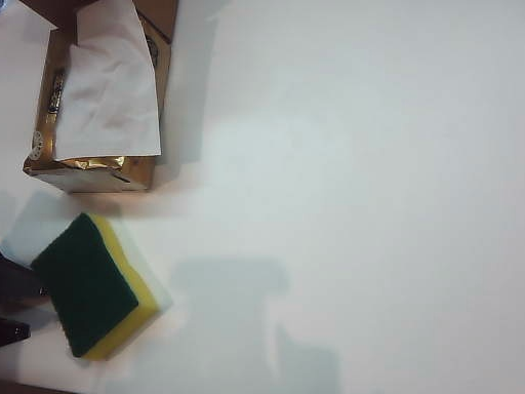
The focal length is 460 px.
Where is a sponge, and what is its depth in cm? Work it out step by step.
Position in the image: (102, 298)
Opposite edges: (58, 236), (123, 341)
Span in pixels = √((123 - 58)² + (341 - 236)²) = 123 px
True span ≈ 10.7 cm
Distance = focal length · true span / span in pixels = 460 · 10.7 / 123 = 40.0 cm
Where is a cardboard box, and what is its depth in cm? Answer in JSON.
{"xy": [99, 173], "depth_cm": 37.7}
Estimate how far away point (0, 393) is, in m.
1.522
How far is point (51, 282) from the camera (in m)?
0.398
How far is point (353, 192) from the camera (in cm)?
33.3
